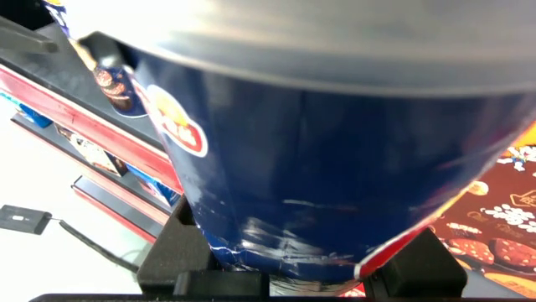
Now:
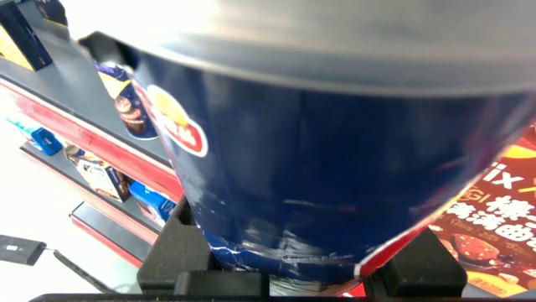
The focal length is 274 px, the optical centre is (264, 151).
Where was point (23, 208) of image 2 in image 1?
[25, 179]
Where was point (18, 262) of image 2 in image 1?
[26, 231]
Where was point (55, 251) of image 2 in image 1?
[61, 221]
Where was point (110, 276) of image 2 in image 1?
[117, 244]
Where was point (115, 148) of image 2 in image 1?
[101, 128]
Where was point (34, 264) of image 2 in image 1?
[41, 233]
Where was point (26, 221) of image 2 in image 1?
[29, 192]
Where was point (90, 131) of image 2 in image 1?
[72, 107]
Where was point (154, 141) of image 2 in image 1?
[142, 119]
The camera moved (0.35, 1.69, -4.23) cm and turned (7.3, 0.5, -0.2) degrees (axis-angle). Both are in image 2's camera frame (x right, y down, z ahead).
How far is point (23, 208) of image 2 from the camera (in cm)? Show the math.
Match in image 1: (25, 179)
Lens distortion: small
With the camera's turn undone = (25, 179) rotated by (-7.3, -0.5, 0.2) degrees = (15, 214)
Disparity in x = 15 - 23 = -8 px, too small to triangulate
Depth by eye ≈ 123.6 cm
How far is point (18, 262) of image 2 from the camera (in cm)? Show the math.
Match in image 1: (26, 231)
Lens distortion: small
With the camera's turn undone = (26, 231) rotated by (-7.3, -0.5, 0.2) degrees = (10, 270)
Disparity in x = 10 - 18 = -8 px, too small to triangulate
Depth by eye ≈ 112.0 cm
